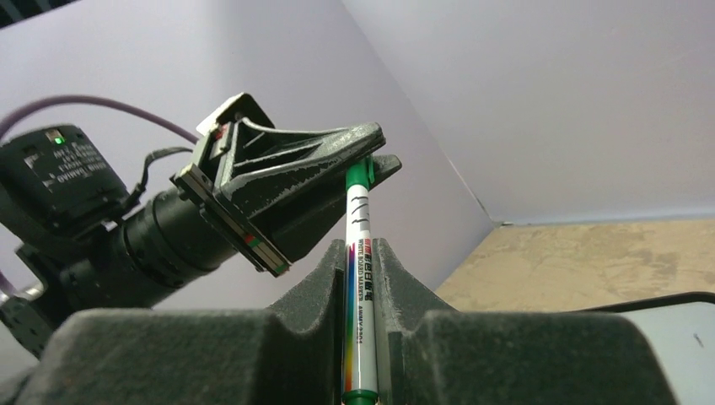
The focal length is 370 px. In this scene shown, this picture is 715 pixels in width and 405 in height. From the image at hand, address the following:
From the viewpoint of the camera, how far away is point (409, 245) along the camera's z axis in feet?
2.87

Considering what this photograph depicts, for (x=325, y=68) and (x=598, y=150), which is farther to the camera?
(x=325, y=68)

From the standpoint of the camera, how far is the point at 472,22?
0.63 m

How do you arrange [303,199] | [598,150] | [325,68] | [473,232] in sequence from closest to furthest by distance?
[303,199], [598,150], [325,68], [473,232]

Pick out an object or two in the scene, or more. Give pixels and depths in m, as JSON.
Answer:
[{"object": "white-barrelled whiteboard marker", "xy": [361, 278], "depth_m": 0.118}]

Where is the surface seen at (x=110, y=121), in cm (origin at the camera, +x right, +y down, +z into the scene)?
(-46.7, -16.1, 66.6)

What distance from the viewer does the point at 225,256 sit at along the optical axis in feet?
0.73

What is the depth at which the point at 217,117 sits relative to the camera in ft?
0.89

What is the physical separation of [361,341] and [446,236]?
0.84 m

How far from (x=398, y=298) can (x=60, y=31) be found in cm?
85.8

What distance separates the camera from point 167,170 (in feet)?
2.28

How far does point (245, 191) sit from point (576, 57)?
0.56m

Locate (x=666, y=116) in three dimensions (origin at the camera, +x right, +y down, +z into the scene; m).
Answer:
(0.414, -0.126, 0.496)

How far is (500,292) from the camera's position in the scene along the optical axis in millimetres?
686

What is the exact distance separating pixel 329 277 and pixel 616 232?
0.67 m

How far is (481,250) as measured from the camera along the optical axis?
87.6 cm

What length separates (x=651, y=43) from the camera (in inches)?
17.94

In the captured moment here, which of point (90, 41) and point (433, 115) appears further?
point (433, 115)
